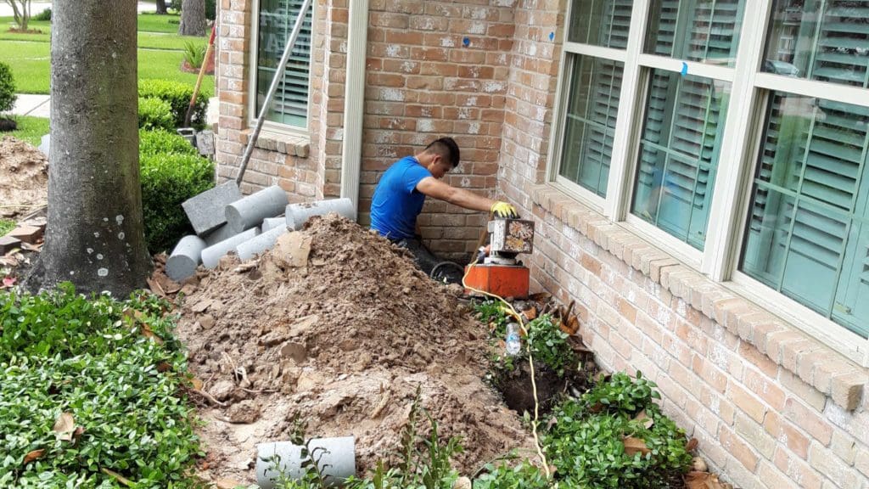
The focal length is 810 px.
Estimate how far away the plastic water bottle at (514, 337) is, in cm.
509.0
